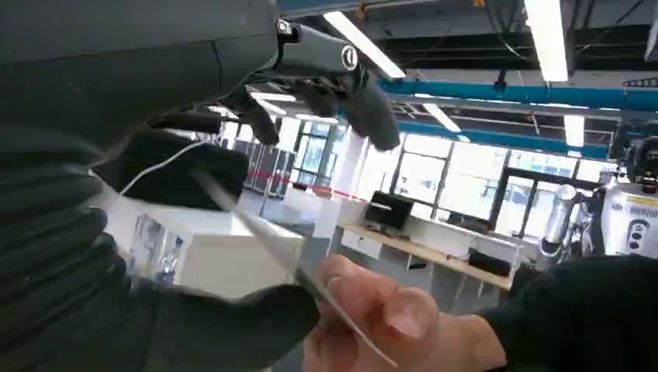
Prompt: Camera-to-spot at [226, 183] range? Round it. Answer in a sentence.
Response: Seen from the camera, the spot at [226, 183] lies at a depth of 0.63 m.

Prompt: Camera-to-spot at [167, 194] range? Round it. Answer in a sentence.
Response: Seen from the camera, the spot at [167, 194] lies at a depth of 0.56 m.

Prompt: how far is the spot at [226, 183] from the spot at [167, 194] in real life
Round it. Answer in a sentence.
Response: The distance of the spot at [167, 194] from the spot at [226, 183] is about 0.11 m.

